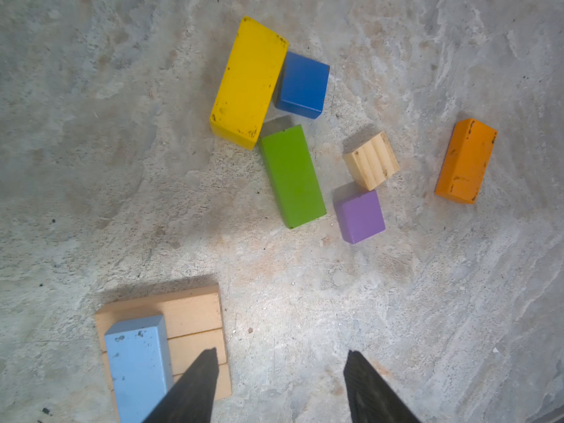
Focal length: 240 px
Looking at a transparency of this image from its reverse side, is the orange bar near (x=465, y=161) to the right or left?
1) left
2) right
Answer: 1) left
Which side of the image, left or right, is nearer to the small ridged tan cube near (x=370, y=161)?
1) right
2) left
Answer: 1) right
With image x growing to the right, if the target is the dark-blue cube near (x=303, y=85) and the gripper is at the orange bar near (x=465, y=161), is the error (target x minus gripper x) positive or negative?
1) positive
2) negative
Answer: 2) negative
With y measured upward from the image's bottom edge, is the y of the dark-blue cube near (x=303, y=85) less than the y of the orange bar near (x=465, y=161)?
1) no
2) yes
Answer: 1) no
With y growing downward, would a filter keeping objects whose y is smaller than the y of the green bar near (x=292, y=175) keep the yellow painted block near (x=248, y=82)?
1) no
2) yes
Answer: 2) yes
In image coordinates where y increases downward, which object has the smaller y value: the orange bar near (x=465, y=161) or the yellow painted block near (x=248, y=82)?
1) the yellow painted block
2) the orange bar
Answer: 1) the yellow painted block
